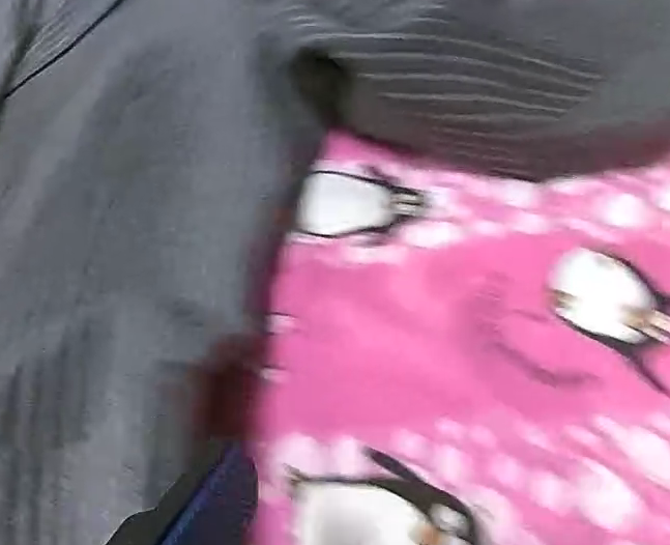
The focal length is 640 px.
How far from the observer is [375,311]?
0.714ft

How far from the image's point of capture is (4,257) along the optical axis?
0.828 feet

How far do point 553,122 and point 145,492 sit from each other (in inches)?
7.97

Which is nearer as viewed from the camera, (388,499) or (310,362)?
(388,499)

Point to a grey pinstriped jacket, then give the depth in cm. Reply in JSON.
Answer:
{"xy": [19, 171], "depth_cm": 29.1}

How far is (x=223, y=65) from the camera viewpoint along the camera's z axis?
307 millimetres

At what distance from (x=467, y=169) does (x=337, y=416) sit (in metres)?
0.125

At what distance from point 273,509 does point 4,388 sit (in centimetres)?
10.0

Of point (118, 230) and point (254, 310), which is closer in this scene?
point (254, 310)

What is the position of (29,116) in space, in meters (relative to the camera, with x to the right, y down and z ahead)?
(-0.178, -0.083, 0.326)

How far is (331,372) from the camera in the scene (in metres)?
0.203

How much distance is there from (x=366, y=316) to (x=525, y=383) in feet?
0.192

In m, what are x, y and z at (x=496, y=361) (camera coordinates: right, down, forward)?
(0.050, 0.028, 0.196)

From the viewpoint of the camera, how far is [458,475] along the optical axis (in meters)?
0.173

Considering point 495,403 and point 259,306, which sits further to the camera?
point 259,306

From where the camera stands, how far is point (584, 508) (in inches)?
6.27

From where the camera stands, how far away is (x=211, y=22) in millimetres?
335

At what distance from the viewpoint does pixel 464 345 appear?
0.662 feet
